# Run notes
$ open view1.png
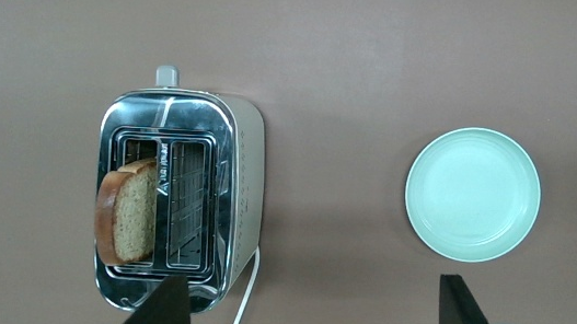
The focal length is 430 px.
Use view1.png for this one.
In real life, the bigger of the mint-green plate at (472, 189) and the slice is the mint-green plate.
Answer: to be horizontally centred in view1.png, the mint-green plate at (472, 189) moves left.
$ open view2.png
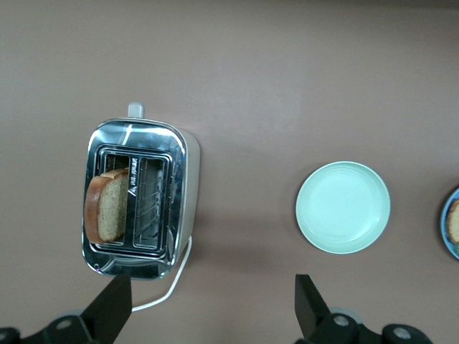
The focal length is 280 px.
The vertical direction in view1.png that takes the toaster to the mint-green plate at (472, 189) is down.
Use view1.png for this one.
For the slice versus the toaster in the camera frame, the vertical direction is down.
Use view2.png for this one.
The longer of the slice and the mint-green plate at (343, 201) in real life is the mint-green plate.
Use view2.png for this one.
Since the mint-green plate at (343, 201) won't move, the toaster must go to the right in the image to meet it.
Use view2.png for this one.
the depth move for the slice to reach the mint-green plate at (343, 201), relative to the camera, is farther
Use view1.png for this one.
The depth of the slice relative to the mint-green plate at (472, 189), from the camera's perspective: closer.
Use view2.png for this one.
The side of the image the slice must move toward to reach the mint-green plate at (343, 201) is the right.
